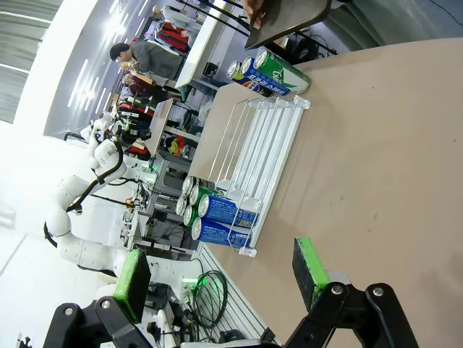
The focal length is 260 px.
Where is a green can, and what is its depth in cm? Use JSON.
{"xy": [198, 191], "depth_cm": 62.0}
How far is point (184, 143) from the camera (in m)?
4.43
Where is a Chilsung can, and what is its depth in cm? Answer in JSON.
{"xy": [219, 209], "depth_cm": 55.7}
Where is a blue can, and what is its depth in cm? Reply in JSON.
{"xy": [247, 65], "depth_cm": 60.6}
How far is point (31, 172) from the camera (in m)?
3.30
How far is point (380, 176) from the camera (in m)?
0.36
